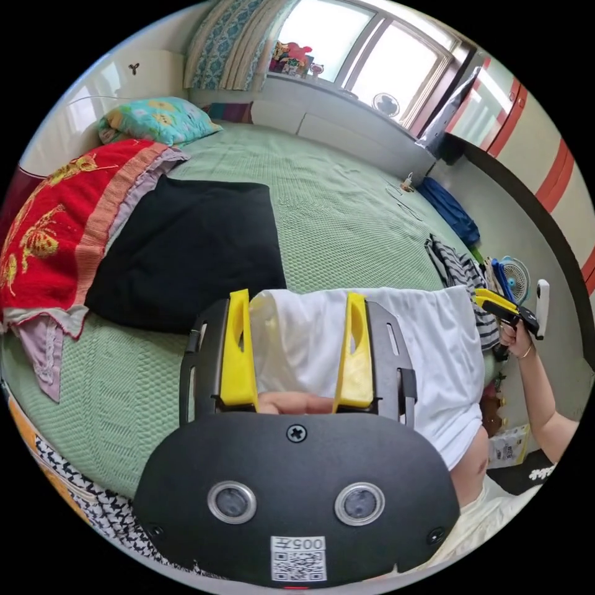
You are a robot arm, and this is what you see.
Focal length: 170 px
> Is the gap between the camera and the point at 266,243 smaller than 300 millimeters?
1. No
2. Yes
2
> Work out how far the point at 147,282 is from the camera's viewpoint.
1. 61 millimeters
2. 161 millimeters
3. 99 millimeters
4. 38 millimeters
2
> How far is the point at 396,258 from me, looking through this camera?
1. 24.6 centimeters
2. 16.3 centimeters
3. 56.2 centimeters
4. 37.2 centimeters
4
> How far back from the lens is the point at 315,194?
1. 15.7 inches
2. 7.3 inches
1
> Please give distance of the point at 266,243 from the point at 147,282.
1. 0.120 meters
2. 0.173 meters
2
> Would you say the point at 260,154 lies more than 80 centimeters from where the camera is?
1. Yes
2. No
2
